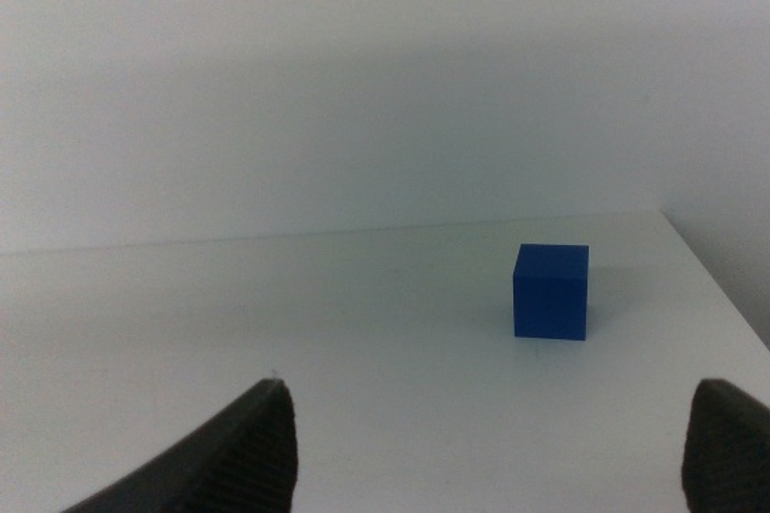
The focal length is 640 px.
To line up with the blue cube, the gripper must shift right.
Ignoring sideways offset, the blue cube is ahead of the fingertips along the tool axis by 0.307 meters.
